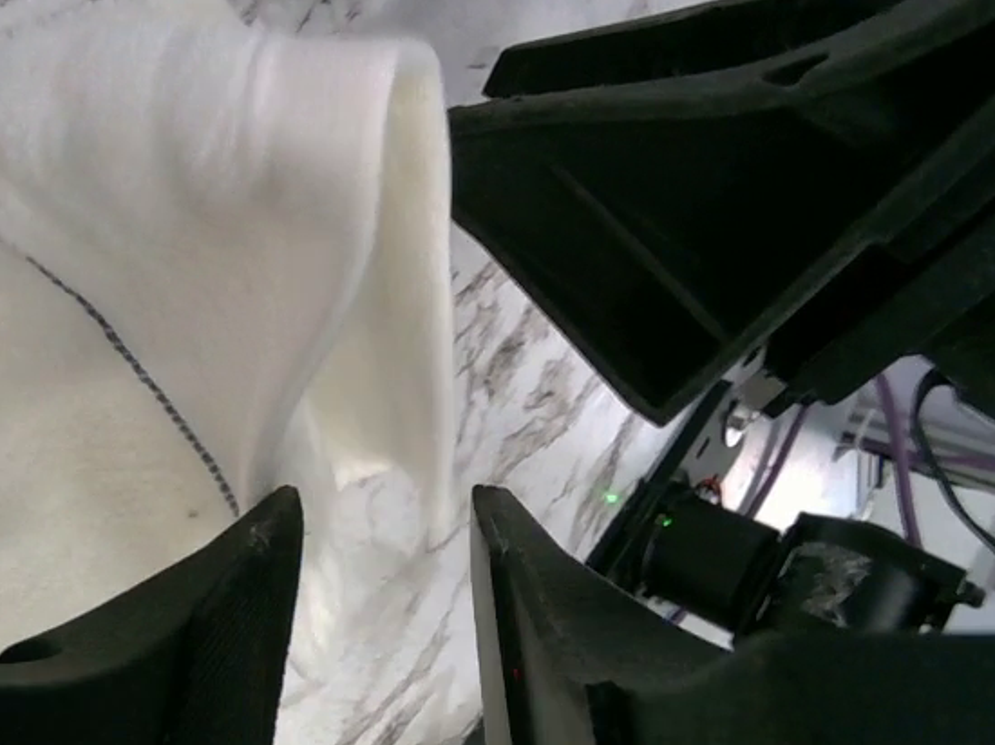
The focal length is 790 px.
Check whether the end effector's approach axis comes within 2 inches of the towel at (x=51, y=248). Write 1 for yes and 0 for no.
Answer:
0
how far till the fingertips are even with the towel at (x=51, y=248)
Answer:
approximately 1.8 inches
